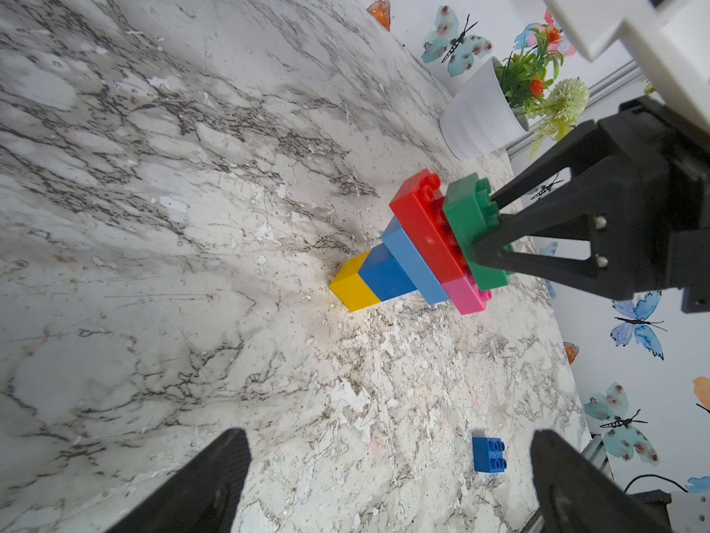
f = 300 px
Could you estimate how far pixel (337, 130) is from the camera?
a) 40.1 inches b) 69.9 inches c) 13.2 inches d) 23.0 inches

c

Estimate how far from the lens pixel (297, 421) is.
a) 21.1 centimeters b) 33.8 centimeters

a

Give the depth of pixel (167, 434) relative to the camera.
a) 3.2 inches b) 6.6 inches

b

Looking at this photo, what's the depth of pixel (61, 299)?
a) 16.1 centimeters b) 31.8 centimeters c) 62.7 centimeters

a

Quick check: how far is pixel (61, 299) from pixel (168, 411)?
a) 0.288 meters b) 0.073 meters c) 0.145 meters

b

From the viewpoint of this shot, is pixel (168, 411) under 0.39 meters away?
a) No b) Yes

b

